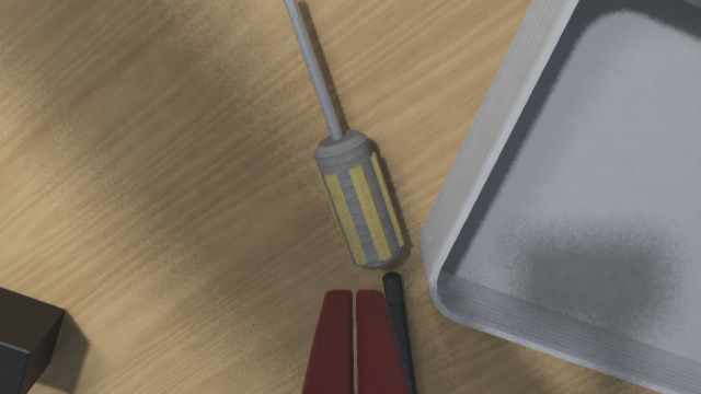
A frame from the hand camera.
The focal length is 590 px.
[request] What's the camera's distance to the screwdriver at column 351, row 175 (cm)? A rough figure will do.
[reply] 22
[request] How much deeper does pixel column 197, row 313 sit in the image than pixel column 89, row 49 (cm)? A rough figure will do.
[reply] 4
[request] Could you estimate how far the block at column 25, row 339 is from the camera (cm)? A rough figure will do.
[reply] 24
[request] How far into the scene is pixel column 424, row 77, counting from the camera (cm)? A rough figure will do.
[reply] 23
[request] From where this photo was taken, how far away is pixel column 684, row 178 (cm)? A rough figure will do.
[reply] 24
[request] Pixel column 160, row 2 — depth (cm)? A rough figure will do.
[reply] 22
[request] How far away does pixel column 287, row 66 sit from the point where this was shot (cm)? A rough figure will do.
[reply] 23
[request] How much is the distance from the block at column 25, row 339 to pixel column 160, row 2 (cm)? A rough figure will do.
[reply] 15
